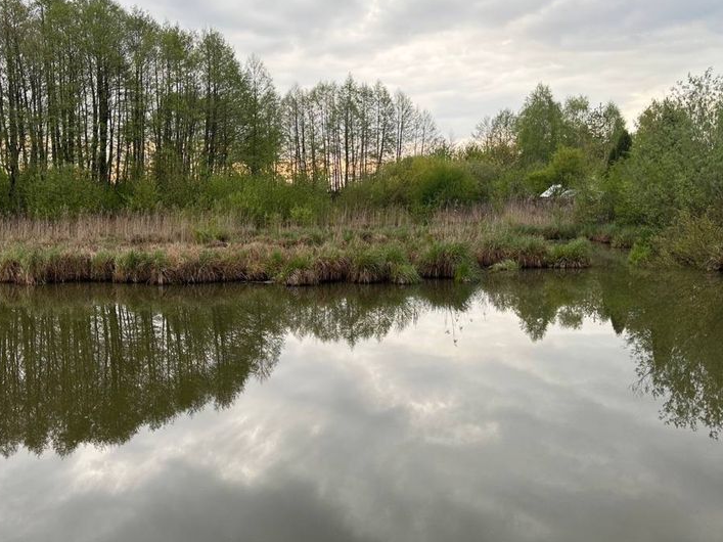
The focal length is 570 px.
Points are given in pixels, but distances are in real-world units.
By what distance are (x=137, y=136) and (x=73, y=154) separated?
259cm

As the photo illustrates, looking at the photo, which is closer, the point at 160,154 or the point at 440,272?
the point at 440,272

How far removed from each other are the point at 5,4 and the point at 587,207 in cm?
2288

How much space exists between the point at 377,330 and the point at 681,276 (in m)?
9.01

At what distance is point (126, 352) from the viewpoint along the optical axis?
20.9ft

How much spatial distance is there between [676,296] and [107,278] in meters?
10.9

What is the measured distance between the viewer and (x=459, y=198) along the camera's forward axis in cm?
2332

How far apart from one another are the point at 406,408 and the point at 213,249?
8599 mm

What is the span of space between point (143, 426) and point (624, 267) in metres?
13.6

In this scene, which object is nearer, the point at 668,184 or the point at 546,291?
the point at 546,291

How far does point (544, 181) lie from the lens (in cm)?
3320

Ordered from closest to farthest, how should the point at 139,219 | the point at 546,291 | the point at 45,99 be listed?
1. the point at 546,291
2. the point at 139,219
3. the point at 45,99

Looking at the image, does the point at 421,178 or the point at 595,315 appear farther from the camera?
the point at 421,178

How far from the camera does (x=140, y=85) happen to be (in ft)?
75.6

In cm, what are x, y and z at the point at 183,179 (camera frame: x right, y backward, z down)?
(-607, -1903, -311)

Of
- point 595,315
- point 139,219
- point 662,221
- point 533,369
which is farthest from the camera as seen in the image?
point 662,221

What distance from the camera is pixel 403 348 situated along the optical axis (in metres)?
6.70

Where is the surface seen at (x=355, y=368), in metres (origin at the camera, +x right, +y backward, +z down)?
(-0.07, -5.92, 1.03)

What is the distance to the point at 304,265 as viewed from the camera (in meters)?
11.2

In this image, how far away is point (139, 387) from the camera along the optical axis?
525 centimetres

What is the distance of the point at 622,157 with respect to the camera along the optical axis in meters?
25.1

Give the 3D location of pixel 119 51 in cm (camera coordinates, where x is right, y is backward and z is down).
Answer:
(-973, -2237, -879)

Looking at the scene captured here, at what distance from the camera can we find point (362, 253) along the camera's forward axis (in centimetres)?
1161
